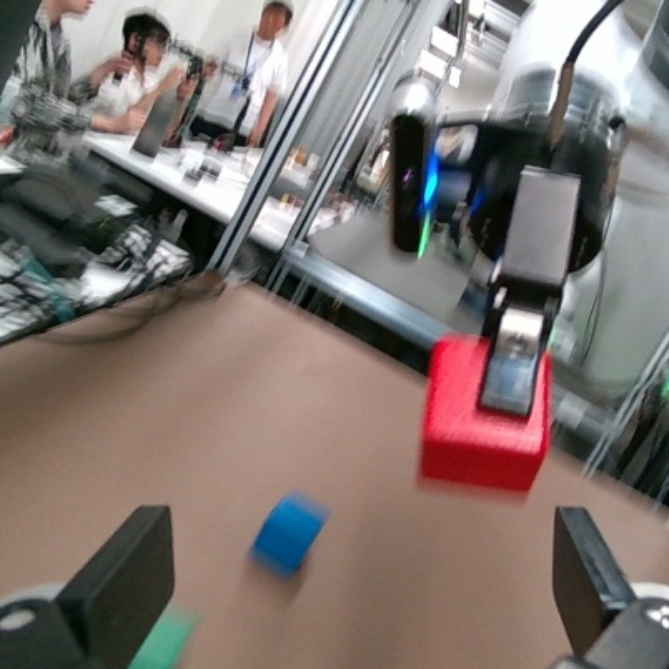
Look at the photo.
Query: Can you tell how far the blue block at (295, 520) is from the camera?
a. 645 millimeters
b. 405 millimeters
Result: a.
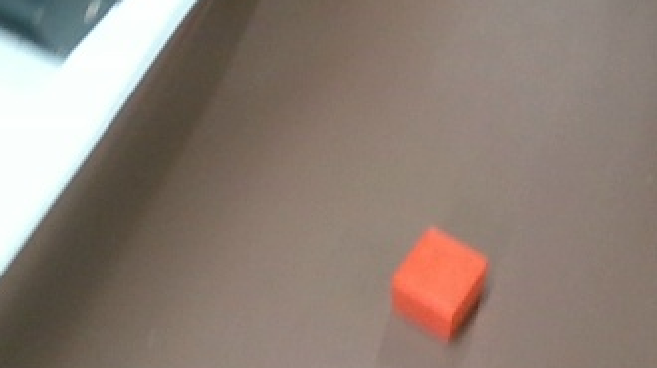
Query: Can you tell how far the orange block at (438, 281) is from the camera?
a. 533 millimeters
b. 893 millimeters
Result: a.
